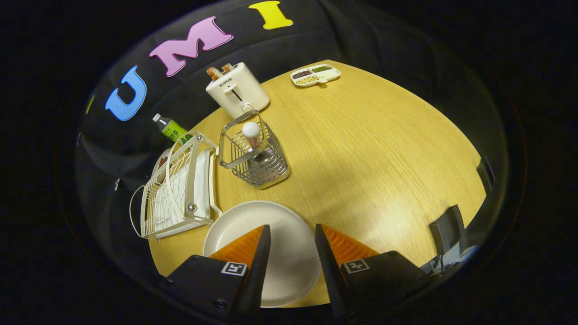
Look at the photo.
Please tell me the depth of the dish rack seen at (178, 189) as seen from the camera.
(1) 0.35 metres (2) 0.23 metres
(1)
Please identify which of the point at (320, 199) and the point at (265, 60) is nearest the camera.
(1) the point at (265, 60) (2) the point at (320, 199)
(2)
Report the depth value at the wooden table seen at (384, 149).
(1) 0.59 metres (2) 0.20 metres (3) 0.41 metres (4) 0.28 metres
(2)
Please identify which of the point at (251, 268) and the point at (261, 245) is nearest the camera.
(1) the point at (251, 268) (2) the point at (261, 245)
(1)
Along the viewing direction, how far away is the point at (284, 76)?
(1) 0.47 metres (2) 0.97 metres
(1)
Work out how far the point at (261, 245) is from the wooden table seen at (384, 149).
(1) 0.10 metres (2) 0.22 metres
(2)
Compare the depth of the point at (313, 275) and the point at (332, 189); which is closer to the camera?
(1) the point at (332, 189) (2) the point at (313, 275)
(2)
